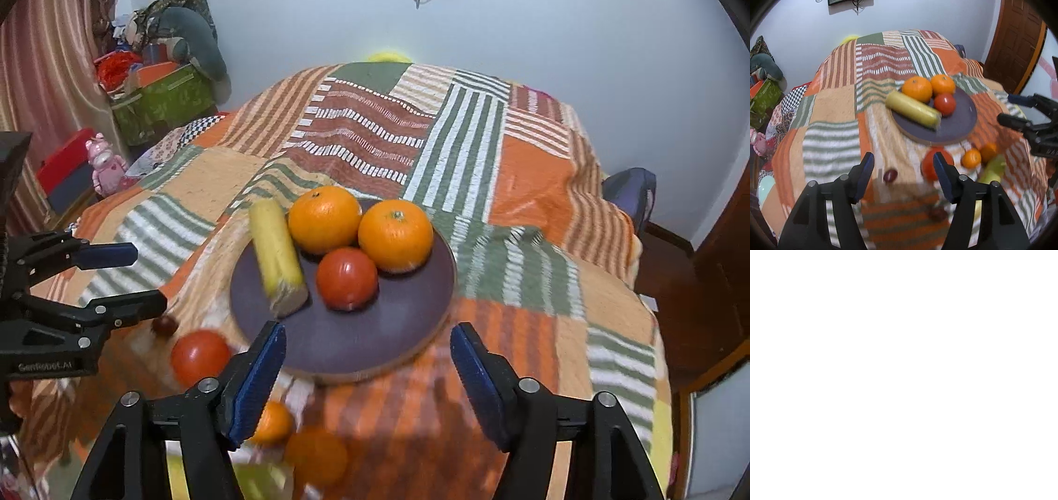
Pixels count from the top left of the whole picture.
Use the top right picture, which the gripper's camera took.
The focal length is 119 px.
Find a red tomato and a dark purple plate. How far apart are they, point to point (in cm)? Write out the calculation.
Red tomato: at (944, 104), depth: about 22.0 cm
Dark purple plate: at (962, 123), depth: about 22.6 cm
Gap in the image plane: about 5.4 cm
Depth gap = 22.6 - 22.0 = 0.6 cm
Distance = sqrt(gap in the image plane^2 + depth gap^2) = sqrt(5.4^2 + 0.6^2) = 5.4 cm
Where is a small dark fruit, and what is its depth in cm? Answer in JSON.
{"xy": [890, 175], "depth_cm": 16.4}
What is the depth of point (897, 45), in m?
0.402
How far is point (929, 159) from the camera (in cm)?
15.4
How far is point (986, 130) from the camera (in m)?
0.213
